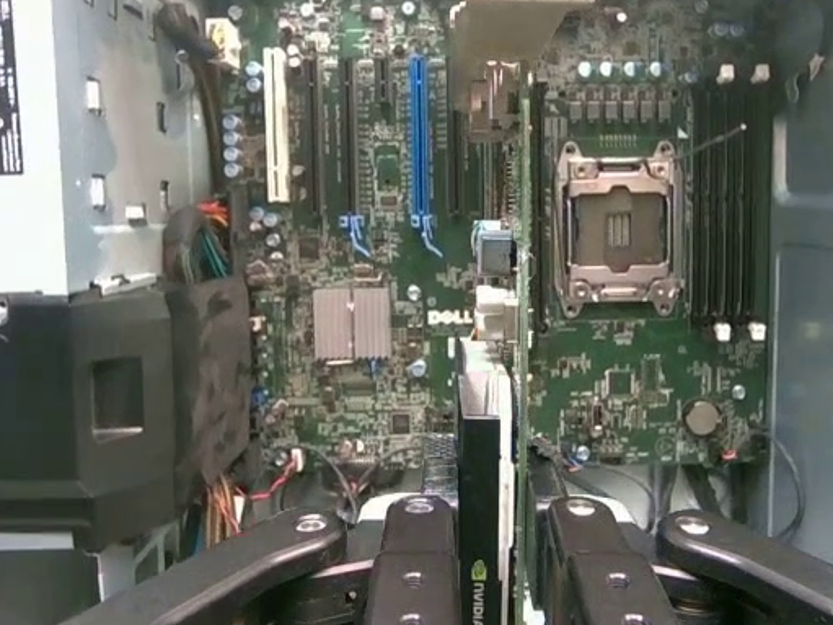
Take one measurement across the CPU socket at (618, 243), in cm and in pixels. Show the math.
Real size ≈ 8.4 cm
Edge pixels: (618, 157), (618, 301)
Size in pixels = 301 − 157 = 144 px
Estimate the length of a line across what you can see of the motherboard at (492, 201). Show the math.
Real size ≈ 31.1 cm
Edge pixels: (232, 210), (766, 193)
Size in pixels = √((766 − 232)² + (210 − 193)²) = 534 px
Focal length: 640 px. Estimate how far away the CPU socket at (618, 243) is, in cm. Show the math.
Distance = focal length × real size / size in pixels = 640 × 8.4 / 144 = 37.3 cm
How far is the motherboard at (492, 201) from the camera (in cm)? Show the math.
Distance = focal length × real size / size in pixels = 640 × 31.1 / 534 = 37.3 cm
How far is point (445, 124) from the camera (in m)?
0.373
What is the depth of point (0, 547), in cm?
25.1
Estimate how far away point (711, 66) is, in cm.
37.3
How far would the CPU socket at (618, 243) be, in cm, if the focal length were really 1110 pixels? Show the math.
Distance = focal length × real size / size in pixels = 1110 × 8.4 / 144 = 64.8 cm
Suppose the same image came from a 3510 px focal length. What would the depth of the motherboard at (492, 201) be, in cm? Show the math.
Distance = focal length × real size / size in pixels = 3510 × 31.1 / 534 = 204.4 cm
